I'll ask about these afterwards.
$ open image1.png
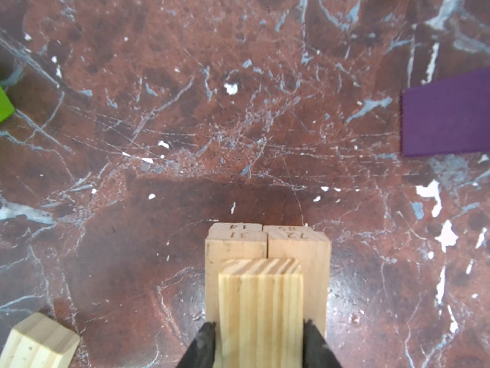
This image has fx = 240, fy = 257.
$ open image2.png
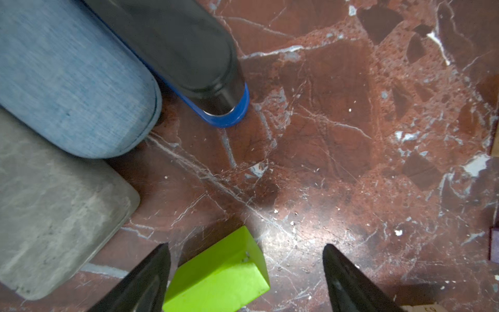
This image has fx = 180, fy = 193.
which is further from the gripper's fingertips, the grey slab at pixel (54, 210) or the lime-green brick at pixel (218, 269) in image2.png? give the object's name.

grey slab

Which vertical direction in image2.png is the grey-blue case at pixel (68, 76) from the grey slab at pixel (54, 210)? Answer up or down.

up

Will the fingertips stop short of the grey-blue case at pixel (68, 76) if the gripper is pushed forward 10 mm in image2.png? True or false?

true

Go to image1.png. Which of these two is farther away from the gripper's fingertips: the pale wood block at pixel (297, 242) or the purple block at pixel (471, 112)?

purple block

